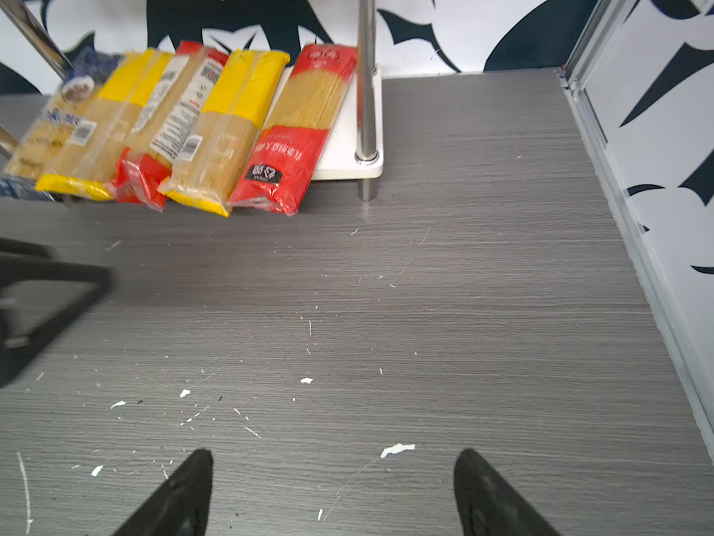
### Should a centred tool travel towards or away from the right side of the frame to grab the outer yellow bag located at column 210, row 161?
away from

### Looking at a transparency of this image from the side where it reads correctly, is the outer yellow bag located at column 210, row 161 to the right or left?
left

